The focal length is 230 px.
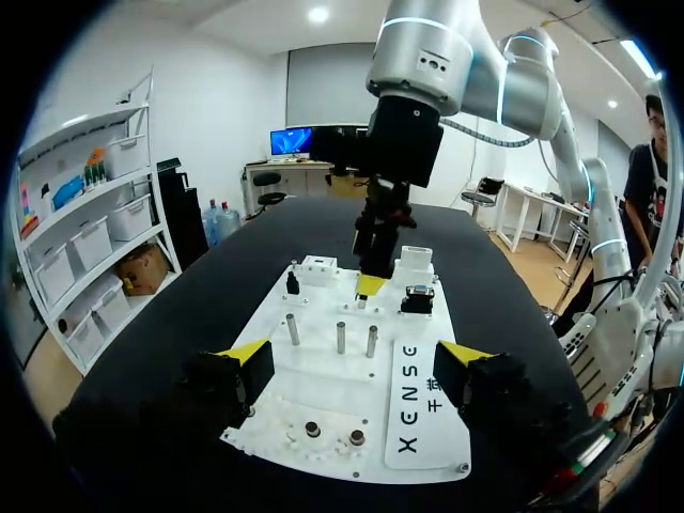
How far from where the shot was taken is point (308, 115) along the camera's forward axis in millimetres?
2742

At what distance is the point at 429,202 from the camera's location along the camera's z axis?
2.842 metres

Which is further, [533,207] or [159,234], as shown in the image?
[533,207]

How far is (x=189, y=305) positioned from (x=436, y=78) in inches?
16.25

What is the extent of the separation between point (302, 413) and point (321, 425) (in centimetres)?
2.0

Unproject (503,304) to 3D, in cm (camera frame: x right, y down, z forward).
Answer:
(23.9, 6.8, 29.3)

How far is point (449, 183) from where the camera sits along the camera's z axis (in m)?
2.666

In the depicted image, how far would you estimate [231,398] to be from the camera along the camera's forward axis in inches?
2.42

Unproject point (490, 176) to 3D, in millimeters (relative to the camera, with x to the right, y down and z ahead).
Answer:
(1825, -1121, 2437)

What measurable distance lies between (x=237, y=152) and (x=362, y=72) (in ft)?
6.601

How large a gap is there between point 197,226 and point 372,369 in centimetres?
182.8

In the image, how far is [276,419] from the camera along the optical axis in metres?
0.139

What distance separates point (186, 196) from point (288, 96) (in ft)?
7.885

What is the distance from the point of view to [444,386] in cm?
9.2

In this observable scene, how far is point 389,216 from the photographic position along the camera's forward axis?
0.654ft

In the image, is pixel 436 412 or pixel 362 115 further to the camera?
pixel 362 115

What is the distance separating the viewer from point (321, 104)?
263.2 centimetres

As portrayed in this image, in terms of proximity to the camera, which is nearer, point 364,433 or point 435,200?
point 364,433

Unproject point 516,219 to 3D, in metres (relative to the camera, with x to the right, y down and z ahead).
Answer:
(2.157, -0.547, 2.352)

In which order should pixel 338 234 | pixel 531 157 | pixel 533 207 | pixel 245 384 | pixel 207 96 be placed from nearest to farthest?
1. pixel 245 384
2. pixel 338 234
3. pixel 207 96
4. pixel 531 157
5. pixel 533 207

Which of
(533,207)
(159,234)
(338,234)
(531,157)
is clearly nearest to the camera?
(338,234)

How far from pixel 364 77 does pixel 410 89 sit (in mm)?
3254

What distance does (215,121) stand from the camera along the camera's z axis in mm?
1689
